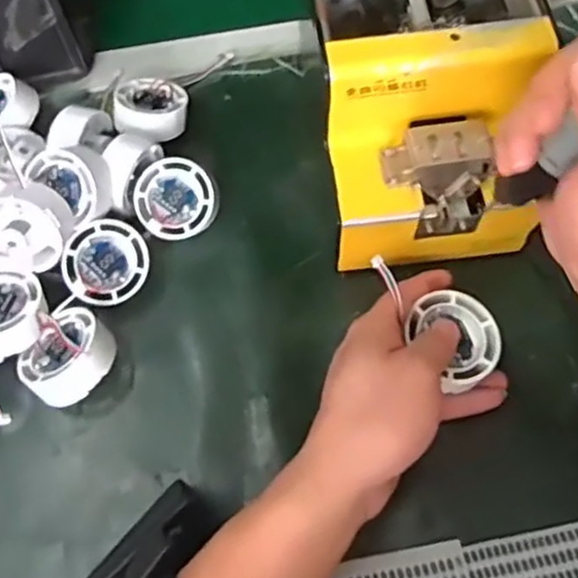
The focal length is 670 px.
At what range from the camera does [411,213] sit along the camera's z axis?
0.383 metres

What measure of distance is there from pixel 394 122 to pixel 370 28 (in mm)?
78

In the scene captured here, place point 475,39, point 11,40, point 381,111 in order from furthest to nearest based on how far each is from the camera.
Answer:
point 11,40 > point 381,111 > point 475,39

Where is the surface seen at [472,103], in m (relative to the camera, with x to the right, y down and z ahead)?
(0.104, -0.108, 0.372)

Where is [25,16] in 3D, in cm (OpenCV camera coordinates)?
(-19.2, -19.8, 44.6)

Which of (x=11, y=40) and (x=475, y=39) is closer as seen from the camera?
(x=475, y=39)

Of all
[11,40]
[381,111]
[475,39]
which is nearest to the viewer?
[475,39]

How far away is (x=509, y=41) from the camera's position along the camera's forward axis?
0.342 m

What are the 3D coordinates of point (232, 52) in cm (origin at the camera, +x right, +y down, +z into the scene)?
(-4.6, -19.5, 51.7)

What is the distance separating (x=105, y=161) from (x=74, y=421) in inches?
6.57

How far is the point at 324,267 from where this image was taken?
0.452m

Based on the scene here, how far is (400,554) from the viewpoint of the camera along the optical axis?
0.395 meters

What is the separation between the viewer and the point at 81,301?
1.412ft

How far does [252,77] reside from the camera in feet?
1.666

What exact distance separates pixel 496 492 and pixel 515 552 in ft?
0.097

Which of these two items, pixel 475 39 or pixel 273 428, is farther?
pixel 273 428

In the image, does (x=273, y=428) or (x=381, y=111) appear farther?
(x=273, y=428)

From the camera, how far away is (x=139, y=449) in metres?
0.424

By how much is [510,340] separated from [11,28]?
16.05 inches

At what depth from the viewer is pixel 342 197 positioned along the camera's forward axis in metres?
0.386

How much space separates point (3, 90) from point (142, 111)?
11.4 cm

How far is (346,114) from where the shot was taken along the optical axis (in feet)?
1.246

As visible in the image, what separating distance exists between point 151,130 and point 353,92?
0.176 meters
